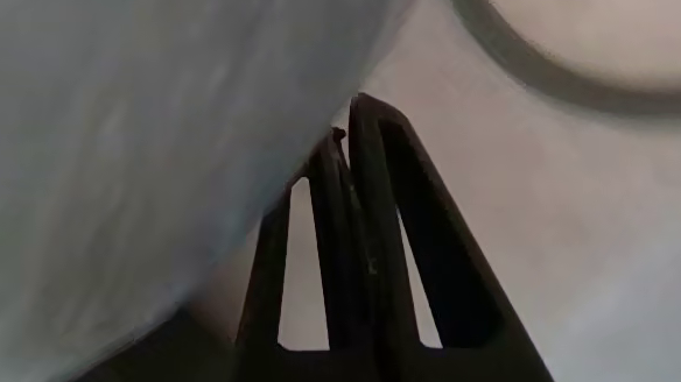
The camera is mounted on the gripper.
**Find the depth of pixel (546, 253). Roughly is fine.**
Somewhere near 0.47 metres.

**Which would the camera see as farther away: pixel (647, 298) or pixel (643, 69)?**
Pixel (647, 298).

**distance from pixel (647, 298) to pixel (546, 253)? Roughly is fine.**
They're about 0.08 metres apart.

